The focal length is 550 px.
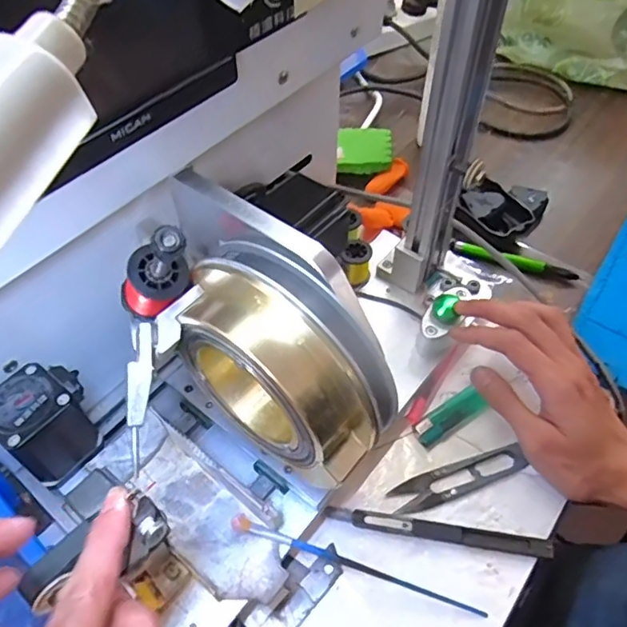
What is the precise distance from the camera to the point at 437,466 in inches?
15.68

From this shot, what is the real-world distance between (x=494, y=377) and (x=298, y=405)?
206mm

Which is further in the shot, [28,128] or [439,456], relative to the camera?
[439,456]

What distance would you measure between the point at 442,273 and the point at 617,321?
149mm

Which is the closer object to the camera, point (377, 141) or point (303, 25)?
point (303, 25)

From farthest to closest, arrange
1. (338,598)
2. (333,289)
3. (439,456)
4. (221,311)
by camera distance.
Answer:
(439,456), (338,598), (221,311), (333,289)

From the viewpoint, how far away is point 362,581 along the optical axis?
0.348 m

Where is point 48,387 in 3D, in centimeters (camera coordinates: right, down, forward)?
(-14.7, 4.1, 30.6)

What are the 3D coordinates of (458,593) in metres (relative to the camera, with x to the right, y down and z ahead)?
(0.092, 0.177, 0.349)

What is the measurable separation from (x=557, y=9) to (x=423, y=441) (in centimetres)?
57.1

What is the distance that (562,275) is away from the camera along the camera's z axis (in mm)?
500

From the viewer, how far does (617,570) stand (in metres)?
0.431

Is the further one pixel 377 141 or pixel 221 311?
pixel 377 141

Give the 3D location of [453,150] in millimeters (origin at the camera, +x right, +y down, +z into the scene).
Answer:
(94, -109, 368)

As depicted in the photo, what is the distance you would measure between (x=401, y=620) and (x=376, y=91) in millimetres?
568

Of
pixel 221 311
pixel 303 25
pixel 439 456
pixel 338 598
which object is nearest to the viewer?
pixel 221 311

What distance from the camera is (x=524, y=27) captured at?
0.713m

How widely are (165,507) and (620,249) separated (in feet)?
1.474

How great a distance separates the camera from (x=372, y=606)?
34.0 centimetres

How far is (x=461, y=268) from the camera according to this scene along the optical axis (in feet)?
1.584

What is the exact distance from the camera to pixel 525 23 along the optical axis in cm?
71.0

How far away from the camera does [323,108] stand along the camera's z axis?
1.433ft

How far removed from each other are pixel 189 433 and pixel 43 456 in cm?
9.0
